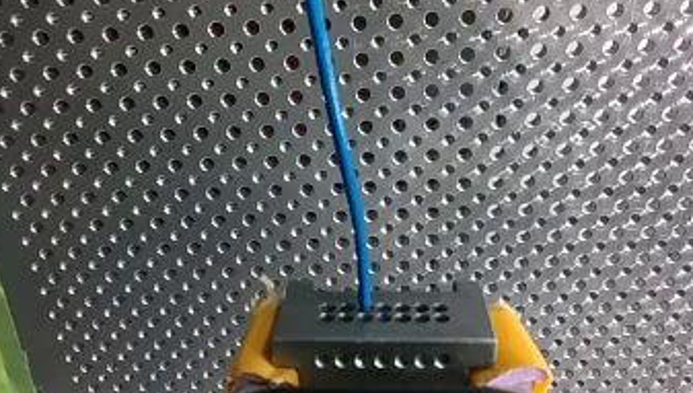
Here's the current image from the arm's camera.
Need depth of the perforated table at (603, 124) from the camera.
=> 36.8 cm
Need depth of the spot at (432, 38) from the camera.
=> 35.2 cm
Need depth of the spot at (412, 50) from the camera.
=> 35.6 cm
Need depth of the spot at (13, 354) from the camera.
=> 46.9 cm
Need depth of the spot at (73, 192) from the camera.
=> 40.6 cm
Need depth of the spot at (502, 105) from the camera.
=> 36.7 cm
